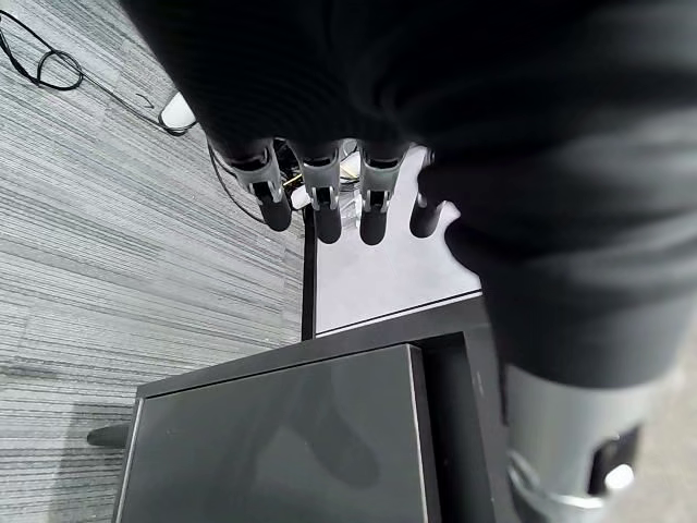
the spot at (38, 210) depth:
19 inches
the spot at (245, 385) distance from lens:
11 inches
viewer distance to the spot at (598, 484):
3 inches
